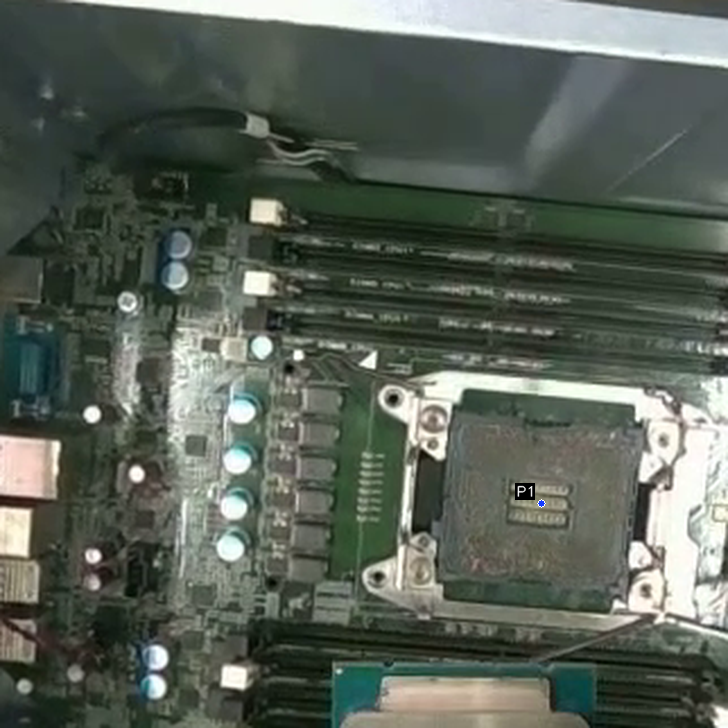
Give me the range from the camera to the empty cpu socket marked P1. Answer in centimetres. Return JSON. {"answer_cm": 27.6}
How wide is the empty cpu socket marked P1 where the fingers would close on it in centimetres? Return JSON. {"answer_cm": 5.9}
